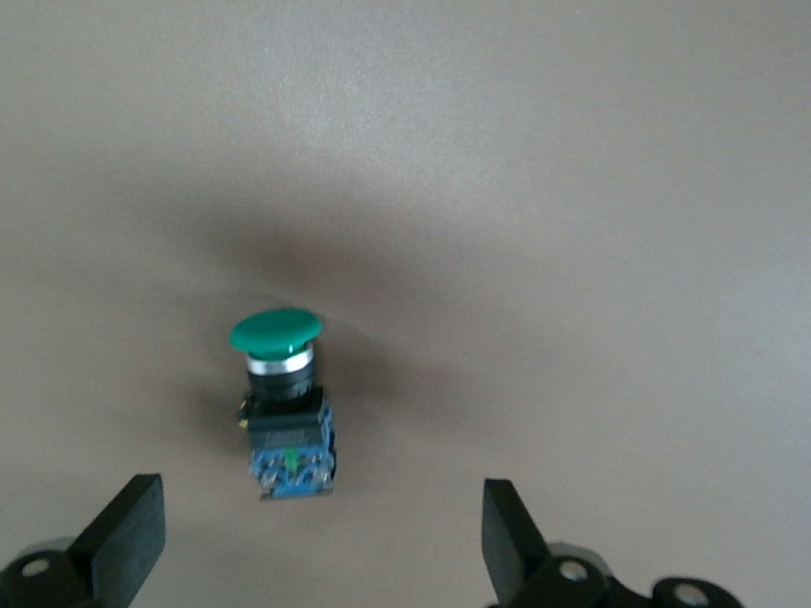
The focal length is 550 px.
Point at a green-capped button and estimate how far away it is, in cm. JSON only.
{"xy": [273, 334], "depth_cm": 22.3}
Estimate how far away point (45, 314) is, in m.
0.245
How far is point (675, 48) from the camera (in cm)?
22.9
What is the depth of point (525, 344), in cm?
25.5
